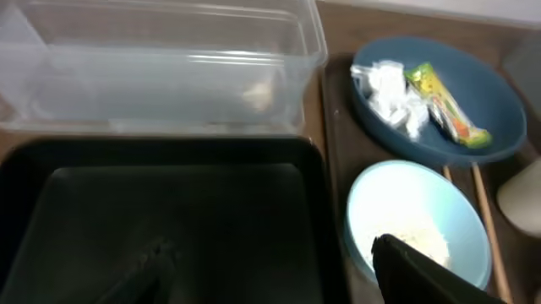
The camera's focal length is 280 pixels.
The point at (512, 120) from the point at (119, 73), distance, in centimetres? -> Around 41.8 cm
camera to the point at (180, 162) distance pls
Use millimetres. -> Around 277 mm
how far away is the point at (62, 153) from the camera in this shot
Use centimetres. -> Around 25.2 cm
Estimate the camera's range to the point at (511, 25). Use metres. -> Around 0.531 m
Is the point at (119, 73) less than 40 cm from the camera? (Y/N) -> Y
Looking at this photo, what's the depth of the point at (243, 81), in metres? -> Around 0.258 m
